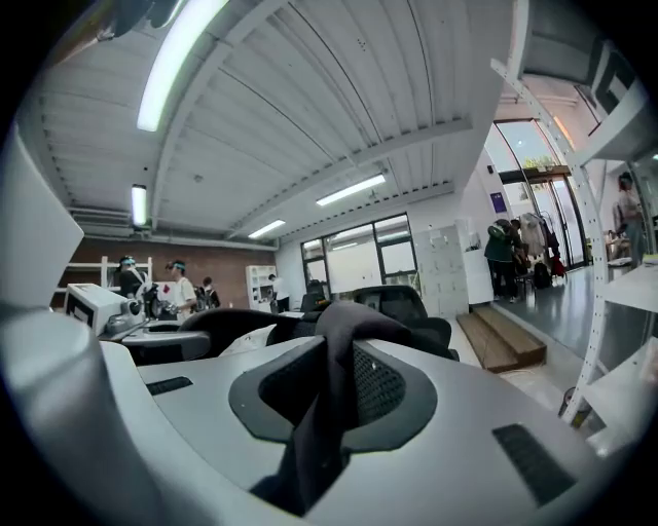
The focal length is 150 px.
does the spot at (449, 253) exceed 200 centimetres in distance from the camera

Yep.

